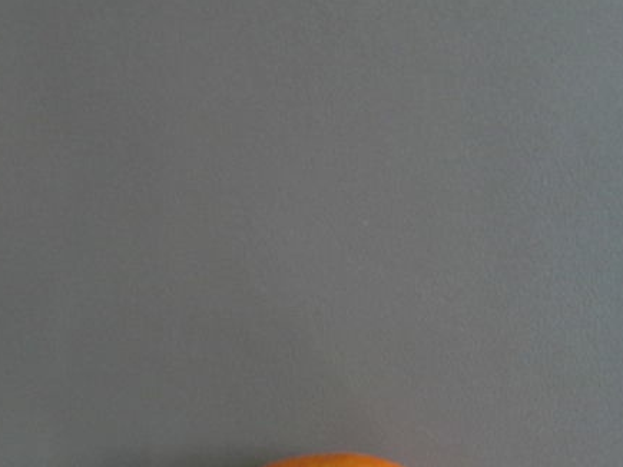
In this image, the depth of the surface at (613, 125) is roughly 176 mm.
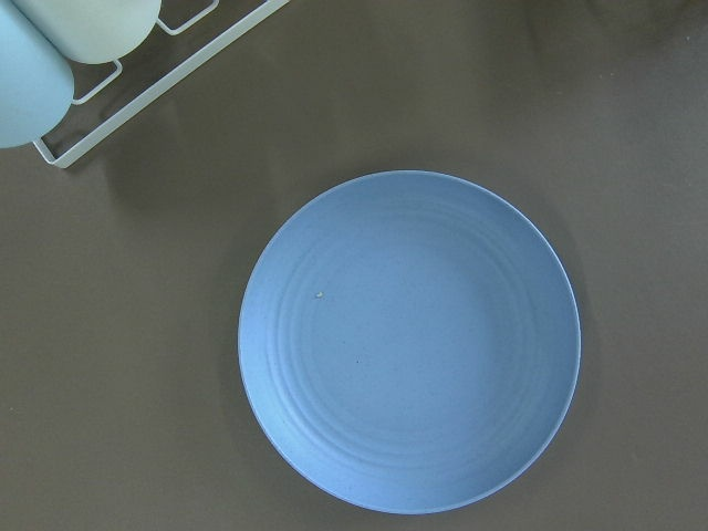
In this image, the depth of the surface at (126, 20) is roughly 290 mm.
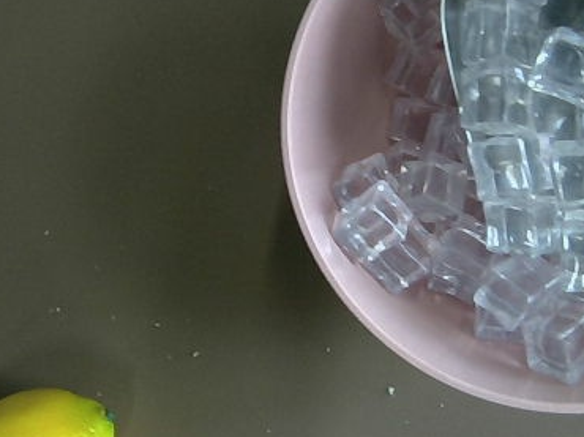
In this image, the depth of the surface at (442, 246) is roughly 300 mm.
